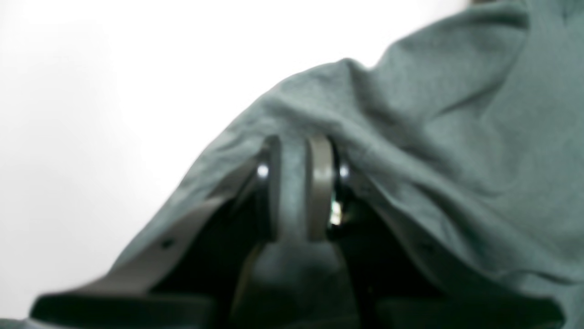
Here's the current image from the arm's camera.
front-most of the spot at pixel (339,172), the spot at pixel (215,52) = the spot at pixel (339,172)
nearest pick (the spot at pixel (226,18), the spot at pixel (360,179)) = the spot at pixel (360,179)
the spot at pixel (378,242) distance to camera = 3 inches
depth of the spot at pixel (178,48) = 5 inches
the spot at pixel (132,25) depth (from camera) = 5 inches
